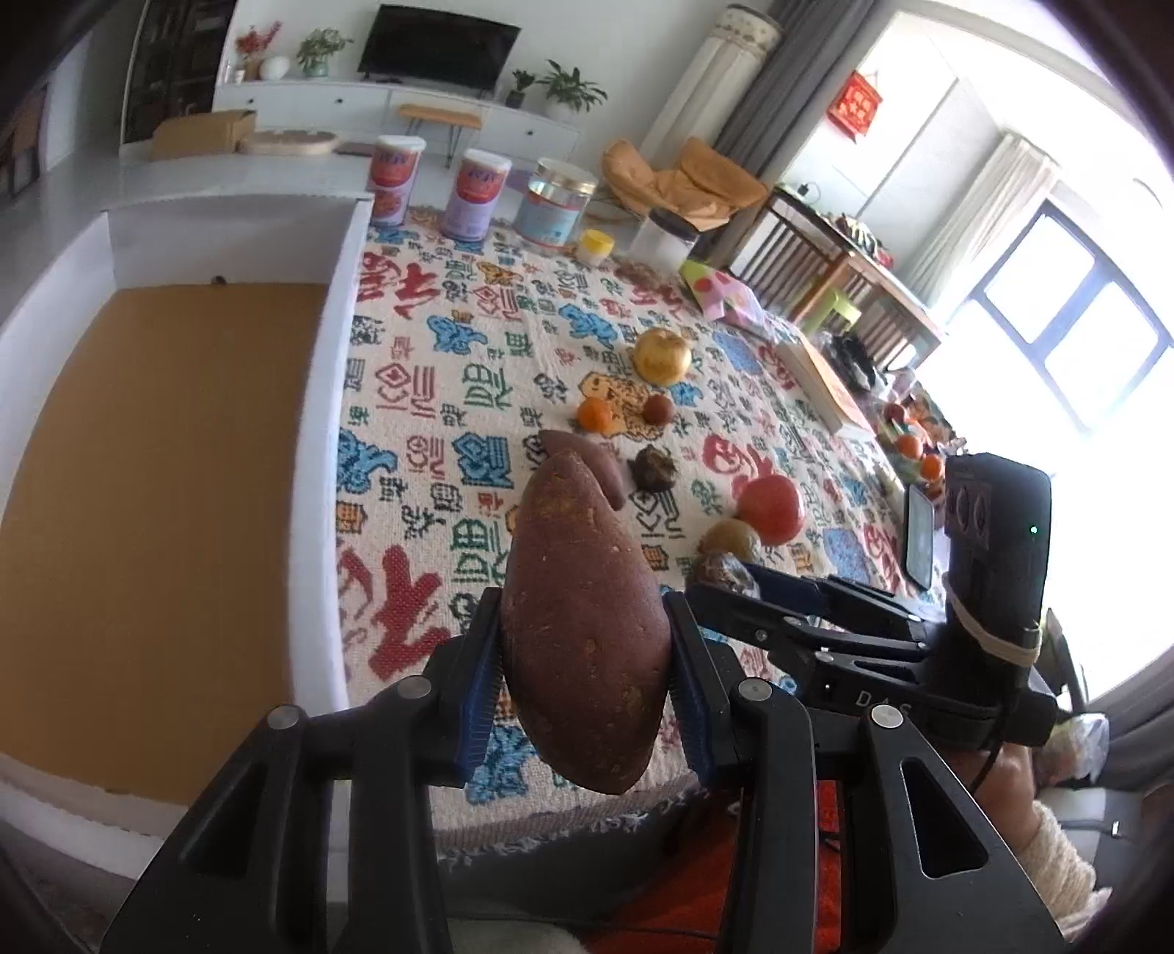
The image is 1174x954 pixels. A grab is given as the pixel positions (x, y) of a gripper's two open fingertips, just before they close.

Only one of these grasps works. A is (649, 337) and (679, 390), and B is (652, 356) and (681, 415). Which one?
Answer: A

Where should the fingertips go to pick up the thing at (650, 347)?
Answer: [[626, 340], [689, 382]]

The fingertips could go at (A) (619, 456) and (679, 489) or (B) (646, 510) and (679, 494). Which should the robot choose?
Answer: A

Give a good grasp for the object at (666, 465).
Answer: [[629, 445], [661, 509]]

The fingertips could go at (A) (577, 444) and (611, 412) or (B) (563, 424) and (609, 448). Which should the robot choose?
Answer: A

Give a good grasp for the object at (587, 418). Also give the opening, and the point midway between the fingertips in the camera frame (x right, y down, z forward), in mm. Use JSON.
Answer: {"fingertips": [[561, 408], [617, 432]], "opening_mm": 57, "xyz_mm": [8, -59, 411]}

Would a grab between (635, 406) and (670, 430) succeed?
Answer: Yes

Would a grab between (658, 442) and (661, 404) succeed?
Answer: Yes

